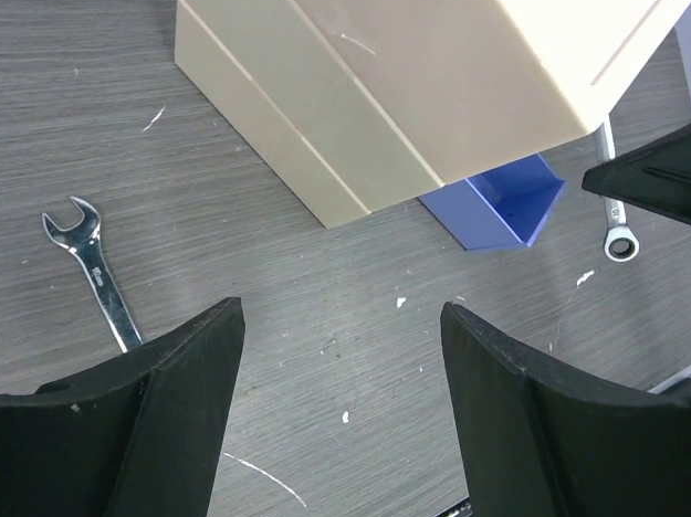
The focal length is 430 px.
**Question:** The point at [107, 434] vs the point at [492, 312]: is the first one farther from the camera?
**Answer:** no

**Question:** Estimate the camera's range to the point at [491, 447]. In cm, please. No need to be exact. Answer in a sentence.
**Answer:** The point at [491, 447] sits about 10 centimetres away.

**Question:** what is distance of the point at [559, 445] to the camera
In cm, please. No need to be exact. Tell me briefly.
**Answer:** 7 centimetres, roughly.

**Question:** how far away is the point at [139, 277] from the camera in this shot
In cm, please. No need to be exact. Answer in a sentence.
**Answer:** It's roughly 30 centimetres from the lens.

**Question:** Tell me how far into the scene the point at [562, 500] sits, measured from the camera. In cm, please. No need to be exact. Tell me briefly.
**Answer:** Close to 7 centimetres.

**Question:** Give me the range from the camera to the point at [441, 208]. In cm, please. No need to be exact. Answer in a sentence.
**Answer:** It's 38 centimetres away.

